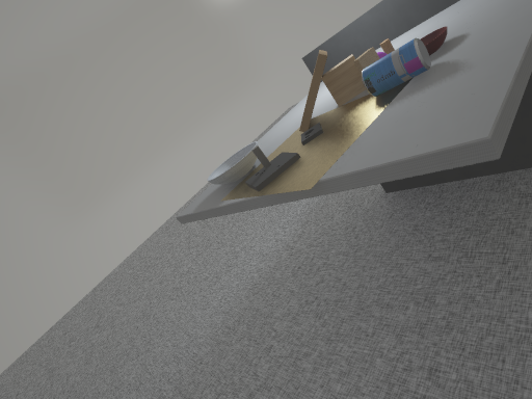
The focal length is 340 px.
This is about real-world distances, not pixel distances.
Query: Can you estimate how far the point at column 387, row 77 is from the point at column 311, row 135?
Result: 201 millimeters.
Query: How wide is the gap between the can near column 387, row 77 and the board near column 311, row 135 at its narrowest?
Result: 126 millimeters.
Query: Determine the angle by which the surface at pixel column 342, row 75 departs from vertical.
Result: 0°.
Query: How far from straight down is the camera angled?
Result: 73°.
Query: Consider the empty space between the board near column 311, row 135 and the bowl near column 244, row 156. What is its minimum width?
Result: 127 millimeters.
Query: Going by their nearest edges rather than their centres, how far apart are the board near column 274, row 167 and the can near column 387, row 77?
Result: 200 millimeters.
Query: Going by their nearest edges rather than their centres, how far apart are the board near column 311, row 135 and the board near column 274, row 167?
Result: 41 millimeters.
